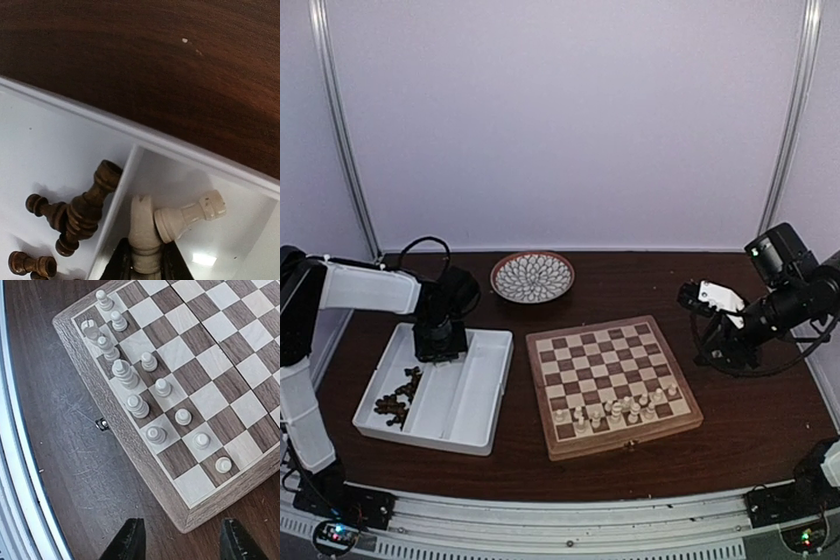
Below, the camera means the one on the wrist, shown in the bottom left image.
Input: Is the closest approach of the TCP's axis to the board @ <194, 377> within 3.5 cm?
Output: yes
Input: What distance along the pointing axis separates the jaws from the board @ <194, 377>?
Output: around 19.5 cm
